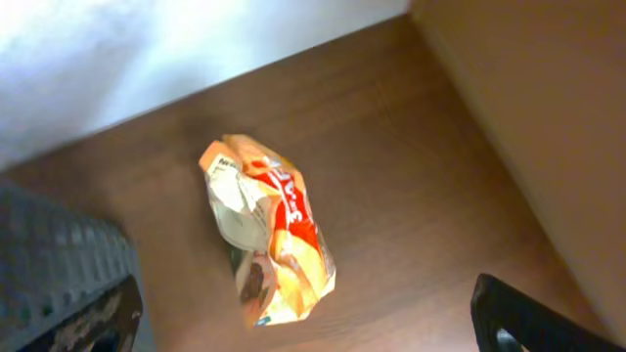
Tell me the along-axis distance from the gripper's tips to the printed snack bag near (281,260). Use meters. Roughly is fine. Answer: Something like 0.16 m.
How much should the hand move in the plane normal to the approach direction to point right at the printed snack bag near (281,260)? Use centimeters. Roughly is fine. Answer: You'd move 3 cm left and 12 cm down.
